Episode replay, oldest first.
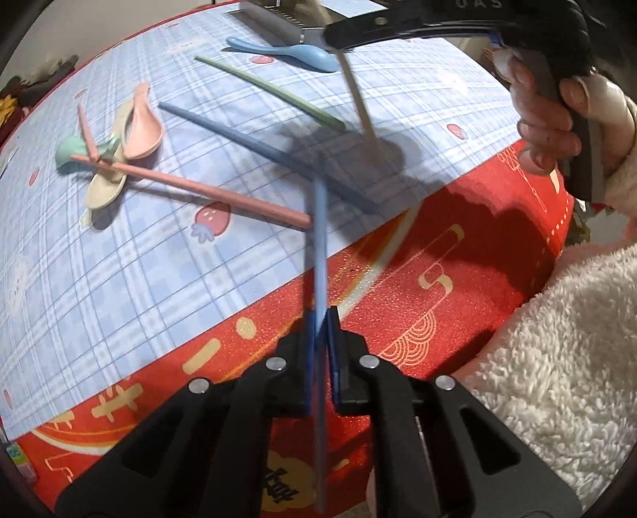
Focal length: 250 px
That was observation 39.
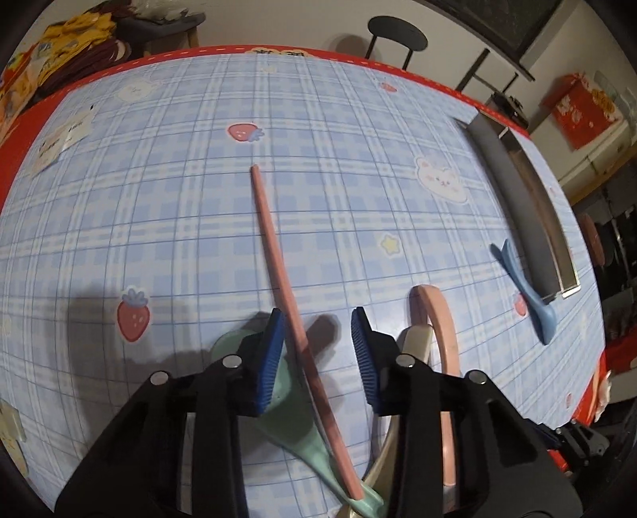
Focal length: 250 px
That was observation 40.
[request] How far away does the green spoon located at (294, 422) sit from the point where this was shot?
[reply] 9.7cm
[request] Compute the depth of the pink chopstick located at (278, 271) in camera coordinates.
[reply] 14.0cm
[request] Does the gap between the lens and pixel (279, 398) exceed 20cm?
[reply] No
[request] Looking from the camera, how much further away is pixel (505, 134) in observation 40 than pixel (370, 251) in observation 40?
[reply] 12.6cm
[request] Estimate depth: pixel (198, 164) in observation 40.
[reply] 15.7cm
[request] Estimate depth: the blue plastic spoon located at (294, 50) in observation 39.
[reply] 19.8cm
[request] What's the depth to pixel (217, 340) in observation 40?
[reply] 11.9cm
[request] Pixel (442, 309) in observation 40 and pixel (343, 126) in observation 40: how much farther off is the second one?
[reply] 6.8cm
